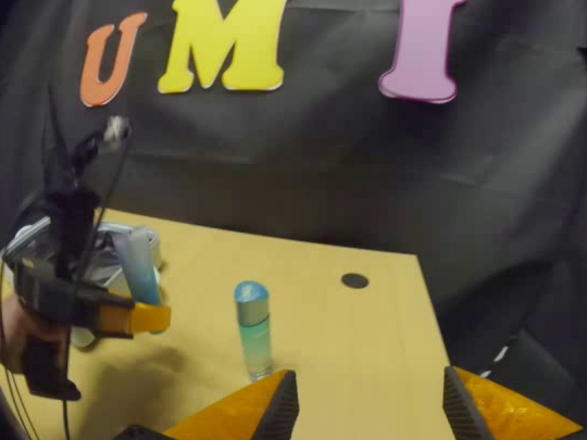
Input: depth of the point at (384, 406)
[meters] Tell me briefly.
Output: About 0.346 metres from the camera.
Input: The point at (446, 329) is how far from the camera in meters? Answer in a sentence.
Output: The camera is 0.817 metres from the point at (446, 329).
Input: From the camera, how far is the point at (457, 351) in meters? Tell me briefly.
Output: Looks like 0.844 metres.
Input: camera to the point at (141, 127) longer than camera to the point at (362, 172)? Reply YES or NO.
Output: YES
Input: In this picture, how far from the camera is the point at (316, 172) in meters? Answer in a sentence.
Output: That's 0.725 metres.
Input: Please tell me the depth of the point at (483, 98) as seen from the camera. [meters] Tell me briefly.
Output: Estimated at 0.578 metres.
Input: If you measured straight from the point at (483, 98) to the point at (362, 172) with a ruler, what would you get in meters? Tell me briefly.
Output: Approximately 0.316 metres.
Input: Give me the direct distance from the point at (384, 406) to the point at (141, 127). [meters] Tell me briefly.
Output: Just about 0.869 metres.
